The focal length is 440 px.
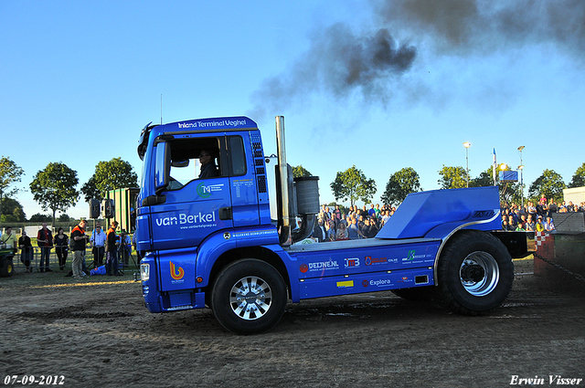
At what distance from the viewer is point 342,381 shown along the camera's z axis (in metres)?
4.11

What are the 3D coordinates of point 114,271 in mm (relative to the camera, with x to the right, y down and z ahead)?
(-5999, 2622, 14984)

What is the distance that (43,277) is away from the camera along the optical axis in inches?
584

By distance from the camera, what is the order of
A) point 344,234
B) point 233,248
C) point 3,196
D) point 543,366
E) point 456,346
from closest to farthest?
point 543,366, point 456,346, point 233,248, point 344,234, point 3,196

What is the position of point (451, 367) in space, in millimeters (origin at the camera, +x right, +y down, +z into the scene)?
(1564, 1713, 4379)

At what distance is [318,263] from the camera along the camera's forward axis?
20.6ft

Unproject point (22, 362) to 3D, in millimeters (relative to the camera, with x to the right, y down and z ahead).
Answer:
(-3027, 1895, 4977)

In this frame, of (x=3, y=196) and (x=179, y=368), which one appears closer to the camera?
(x=179, y=368)

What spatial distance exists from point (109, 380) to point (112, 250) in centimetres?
1149

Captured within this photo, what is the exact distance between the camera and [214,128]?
6.27 metres

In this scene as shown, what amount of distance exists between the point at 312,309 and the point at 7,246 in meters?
13.3

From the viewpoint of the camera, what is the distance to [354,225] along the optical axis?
14.4 meters

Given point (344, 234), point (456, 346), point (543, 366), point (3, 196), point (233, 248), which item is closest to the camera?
point (543, 366)

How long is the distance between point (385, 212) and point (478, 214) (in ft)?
33.8

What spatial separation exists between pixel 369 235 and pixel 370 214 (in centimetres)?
305

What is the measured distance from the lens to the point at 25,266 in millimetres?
17281

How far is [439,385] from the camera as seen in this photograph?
393 cm

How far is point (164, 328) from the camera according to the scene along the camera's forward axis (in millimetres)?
6695

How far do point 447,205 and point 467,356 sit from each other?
9.51 ft

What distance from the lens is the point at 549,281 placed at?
945 centimetres

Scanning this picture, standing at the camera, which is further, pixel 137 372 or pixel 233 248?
pixel 233 248

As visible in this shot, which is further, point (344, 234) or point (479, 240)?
point (344, 234)

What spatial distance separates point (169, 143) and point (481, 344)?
4.69 meters
